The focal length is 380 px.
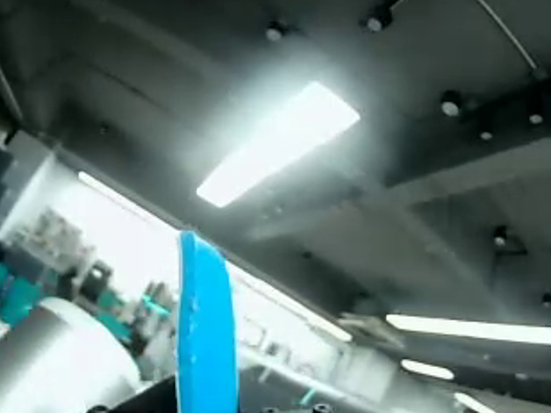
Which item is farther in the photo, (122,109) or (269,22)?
(122,109)

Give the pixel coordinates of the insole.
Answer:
(204, 394)

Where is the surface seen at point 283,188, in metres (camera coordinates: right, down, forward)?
(0.084, -0.180, 3.838)

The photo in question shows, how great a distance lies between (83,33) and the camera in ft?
9.20

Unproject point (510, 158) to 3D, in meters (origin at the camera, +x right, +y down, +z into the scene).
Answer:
(1.387, -0.306, 1.896)

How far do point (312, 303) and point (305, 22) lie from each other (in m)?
3.58

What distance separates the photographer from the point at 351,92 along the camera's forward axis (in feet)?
8.16

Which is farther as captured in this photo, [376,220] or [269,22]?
[376,220]

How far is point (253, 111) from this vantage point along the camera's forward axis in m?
3.00

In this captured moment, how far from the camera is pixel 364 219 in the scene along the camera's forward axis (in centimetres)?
338.2

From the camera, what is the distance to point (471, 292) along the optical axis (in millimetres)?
3514

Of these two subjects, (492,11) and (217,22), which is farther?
(217,22)

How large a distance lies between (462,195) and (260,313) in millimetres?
3081

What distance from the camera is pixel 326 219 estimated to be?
144.71 inches

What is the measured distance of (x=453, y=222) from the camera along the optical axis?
3120mm

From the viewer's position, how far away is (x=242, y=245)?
4685 mm

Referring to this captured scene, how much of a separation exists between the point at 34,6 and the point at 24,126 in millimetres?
1892

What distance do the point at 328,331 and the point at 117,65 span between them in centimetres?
427.4
